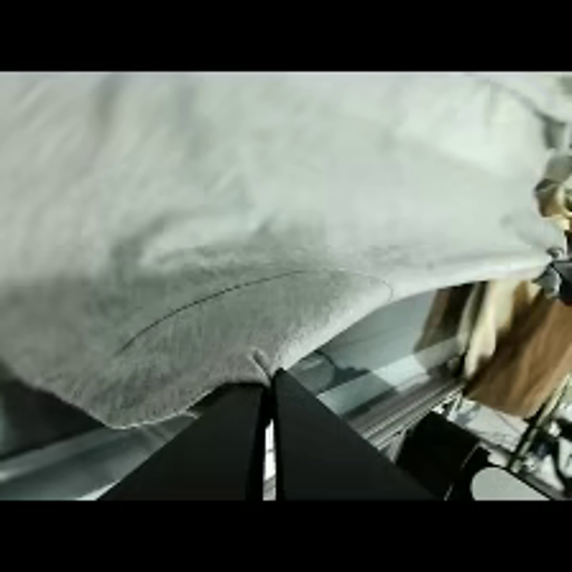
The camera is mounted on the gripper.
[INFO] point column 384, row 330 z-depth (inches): 23.6
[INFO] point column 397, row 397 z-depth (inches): 28.7
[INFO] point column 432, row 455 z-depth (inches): 29.1
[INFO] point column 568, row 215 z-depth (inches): 31.4
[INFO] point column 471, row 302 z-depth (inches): 30.9
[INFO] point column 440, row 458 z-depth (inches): 28.9
